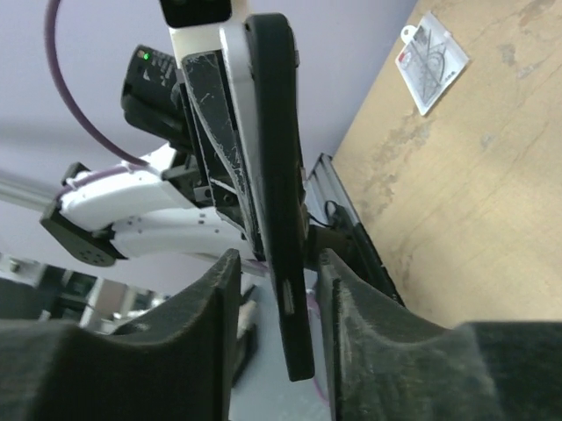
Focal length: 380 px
how far is the surface at [224, 108] from the surface at [486, 285] in real life
A. 1.5 in
B. 10.0 in
C. 5.3 in
D. 2.8 in
Answer: B.
How far away does the surface at [486, 285] sit from the point where this was shot?
A. 18.8 in
B. 43.5 in
C. 28.5 in
D. 12.3 in
Answer: D.
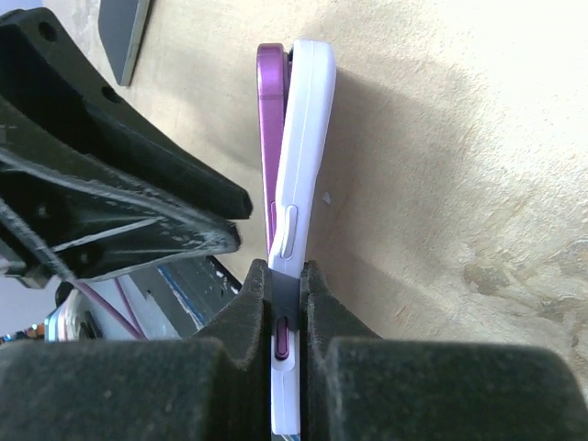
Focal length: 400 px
how far is the surface at [115, 111] from the surface at [259, 311] in real life
A. 5.0 in
B. 1.8 in
C. 3.0 in
Answer: A.
How far away does the surface at [484, 160] sit from the point where this was shot?
A. 5.2 in
B. 2.6 in
Answer: A.
